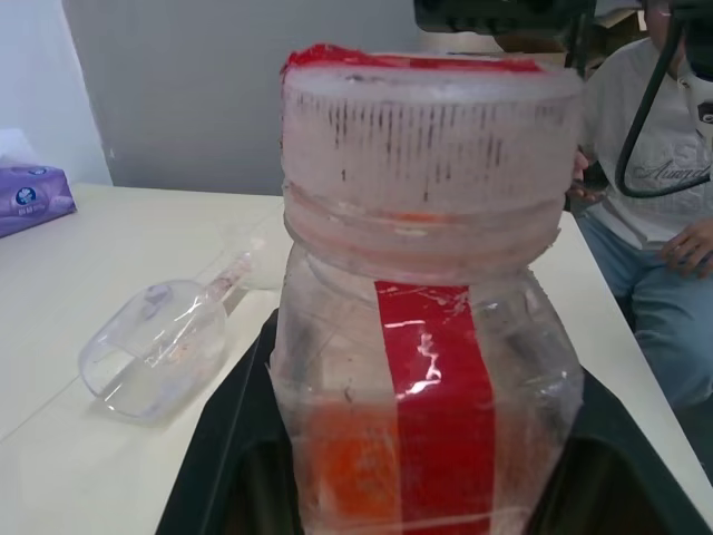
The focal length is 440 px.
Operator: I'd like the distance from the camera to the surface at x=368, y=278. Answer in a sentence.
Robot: From where the picture was taken, the surface at x=368, y=278 is about 0.062 m away.
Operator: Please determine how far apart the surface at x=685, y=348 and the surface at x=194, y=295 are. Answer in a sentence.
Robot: In the real scene, the surface at x=685, y=348 and the surface at x=194, y=295 are separated by 0.857 m, point to point.
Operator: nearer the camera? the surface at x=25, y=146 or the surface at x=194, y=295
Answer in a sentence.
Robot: Comparing the surface at x=25, y=146 with the surface at x=194, y=295, the nearer to the camera is the surface at x=194, y=295.
